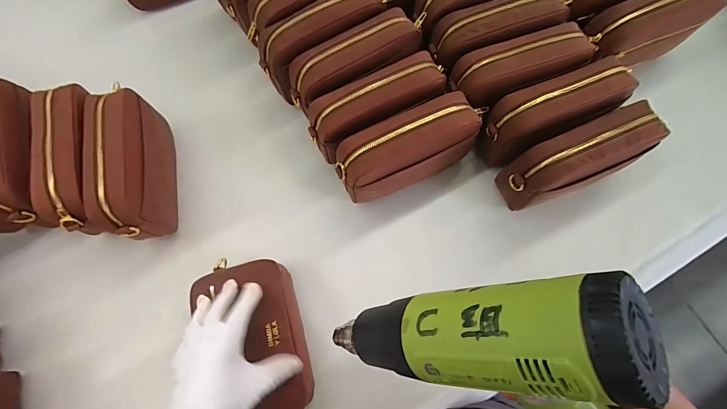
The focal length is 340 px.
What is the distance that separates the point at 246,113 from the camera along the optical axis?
571 mm

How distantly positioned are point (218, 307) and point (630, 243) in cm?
55.1

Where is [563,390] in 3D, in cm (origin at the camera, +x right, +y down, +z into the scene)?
(10.9, 10.2, 18.7)

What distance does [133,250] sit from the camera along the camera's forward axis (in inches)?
20.00

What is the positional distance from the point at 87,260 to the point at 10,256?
0.113m

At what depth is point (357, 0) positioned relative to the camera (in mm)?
475

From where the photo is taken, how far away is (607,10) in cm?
47.0

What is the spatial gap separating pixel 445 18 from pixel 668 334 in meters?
1.394

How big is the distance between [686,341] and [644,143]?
1.173m

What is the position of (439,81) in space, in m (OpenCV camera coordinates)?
(0.099, -0.160, 0.445)

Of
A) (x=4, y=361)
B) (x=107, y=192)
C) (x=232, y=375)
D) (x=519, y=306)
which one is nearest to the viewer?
(x=519, y=306)

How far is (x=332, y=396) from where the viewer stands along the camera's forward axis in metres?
0.463

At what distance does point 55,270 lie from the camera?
0.500 meters

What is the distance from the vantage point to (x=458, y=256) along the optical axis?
48.3cm

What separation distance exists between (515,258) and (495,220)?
2.37 inches

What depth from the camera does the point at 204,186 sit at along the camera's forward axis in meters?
0.541

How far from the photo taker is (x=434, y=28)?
48.3cm

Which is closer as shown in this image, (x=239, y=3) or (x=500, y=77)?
(x=500, y=77)

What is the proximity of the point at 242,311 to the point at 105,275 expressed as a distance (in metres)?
0.266

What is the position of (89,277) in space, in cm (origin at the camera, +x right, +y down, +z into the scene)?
(-40.1, 10.7, 50.0)

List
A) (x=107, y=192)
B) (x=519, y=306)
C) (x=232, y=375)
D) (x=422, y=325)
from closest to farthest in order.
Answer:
(x=519, y=306), (x=422, y=325), (x=232, y=375), (x=107, y=192)

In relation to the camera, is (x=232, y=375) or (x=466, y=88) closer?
(x=232, y=375)

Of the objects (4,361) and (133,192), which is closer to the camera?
(133,192)
